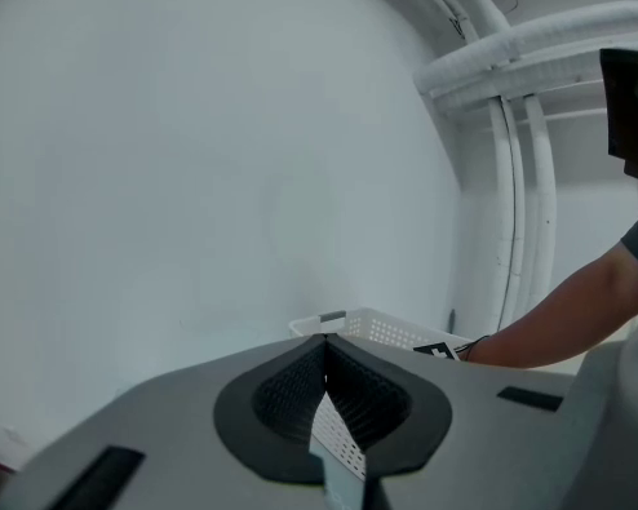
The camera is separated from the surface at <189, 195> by 0.35 meters.
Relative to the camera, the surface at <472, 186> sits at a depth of 0.93 meters.
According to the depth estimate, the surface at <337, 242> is 0.55 meters from the camera.
